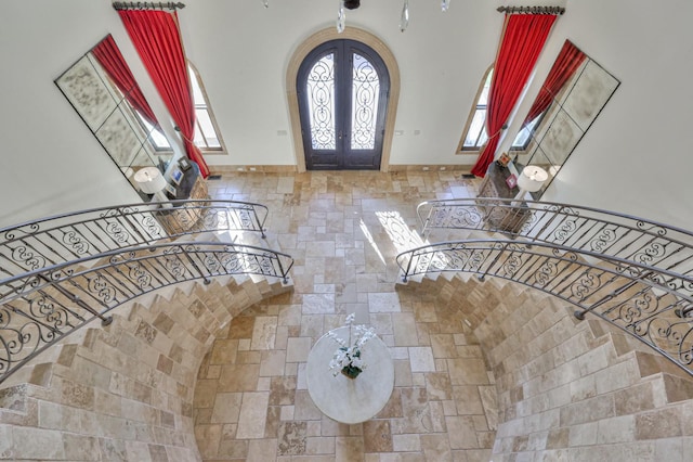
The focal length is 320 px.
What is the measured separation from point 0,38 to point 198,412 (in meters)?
4.16

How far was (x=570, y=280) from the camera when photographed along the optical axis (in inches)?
147

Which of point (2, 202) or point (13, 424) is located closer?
point (13, 424)

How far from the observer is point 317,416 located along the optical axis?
12.3ft

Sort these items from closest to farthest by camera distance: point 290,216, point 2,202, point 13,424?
1. point 13,424
2. point 2,202
3. point 290,216

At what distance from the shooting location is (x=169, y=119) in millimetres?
5445

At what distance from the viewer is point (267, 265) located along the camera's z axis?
15.4ft

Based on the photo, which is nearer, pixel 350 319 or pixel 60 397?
pixel 60 397

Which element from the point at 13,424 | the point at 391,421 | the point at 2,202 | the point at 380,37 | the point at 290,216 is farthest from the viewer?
the point at 290,216

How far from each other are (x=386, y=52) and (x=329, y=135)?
182cm

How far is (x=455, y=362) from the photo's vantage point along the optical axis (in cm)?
417

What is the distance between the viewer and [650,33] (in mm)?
3189

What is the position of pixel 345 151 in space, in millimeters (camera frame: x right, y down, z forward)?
(-11, -1590, 6371)

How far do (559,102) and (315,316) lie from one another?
4.75m

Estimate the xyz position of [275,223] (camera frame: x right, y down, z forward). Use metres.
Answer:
(-1.27, -0.13, 5.70)

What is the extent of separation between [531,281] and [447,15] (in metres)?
3.73

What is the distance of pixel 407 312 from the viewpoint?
4602 mm

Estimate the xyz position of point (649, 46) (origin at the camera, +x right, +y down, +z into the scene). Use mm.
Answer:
(3050, -1861, 3215)

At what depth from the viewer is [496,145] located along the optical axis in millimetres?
6055

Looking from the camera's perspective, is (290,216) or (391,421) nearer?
(391,421)

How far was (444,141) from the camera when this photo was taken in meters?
6.17

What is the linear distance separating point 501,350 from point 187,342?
3818 mm

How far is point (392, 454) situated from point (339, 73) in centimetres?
536
